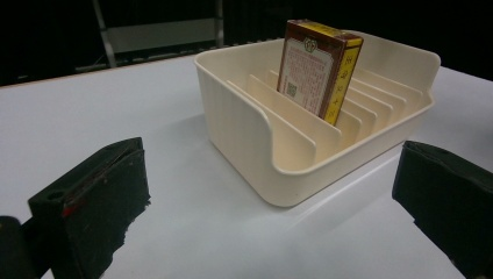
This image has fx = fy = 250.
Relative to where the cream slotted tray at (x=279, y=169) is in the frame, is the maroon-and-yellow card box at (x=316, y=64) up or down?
up
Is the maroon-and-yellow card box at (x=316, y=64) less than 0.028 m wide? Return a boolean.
False
